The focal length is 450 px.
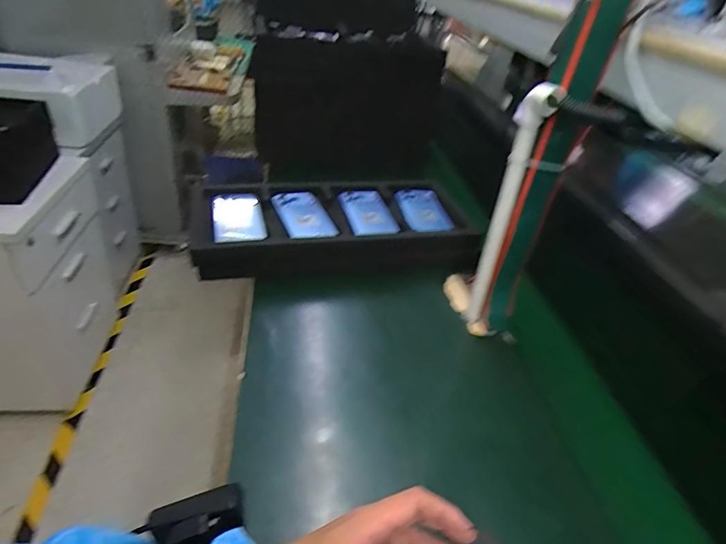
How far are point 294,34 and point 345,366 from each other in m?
0.972

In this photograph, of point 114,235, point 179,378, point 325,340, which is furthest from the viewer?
point 114,235

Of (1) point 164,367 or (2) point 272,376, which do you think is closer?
(2) point 272,376

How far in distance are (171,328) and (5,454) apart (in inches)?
23.65

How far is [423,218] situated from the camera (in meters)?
0.794

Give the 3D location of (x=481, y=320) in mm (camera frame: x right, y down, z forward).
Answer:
(170, 70, 637)

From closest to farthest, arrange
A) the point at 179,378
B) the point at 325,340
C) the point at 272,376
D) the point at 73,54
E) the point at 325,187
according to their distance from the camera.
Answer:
the point at 272,376 < the point at 325,340 < the point at 325,187 < the point at 179,378 < the point at 73,54

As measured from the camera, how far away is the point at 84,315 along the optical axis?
1285 mm

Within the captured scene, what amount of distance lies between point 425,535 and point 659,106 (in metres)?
0.440

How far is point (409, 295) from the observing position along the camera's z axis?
691mm

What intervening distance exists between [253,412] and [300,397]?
58mm

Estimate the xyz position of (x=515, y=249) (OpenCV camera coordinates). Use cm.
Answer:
(20.3, -3.0, 59.3)

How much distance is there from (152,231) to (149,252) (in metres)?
0.113

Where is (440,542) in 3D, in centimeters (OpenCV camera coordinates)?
(6.2, 21.8, 35.9)

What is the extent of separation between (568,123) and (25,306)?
1265mm

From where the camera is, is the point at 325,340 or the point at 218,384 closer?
the point at 325,340

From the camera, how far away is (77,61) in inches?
65.16

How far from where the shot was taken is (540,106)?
19.38 inches

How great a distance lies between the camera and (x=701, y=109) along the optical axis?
36.9 centimetres

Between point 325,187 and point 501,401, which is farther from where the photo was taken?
point 325,187

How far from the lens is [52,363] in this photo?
51.73 inches

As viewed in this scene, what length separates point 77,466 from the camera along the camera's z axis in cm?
115.2

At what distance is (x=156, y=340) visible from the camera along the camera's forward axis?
161.9 centimetres
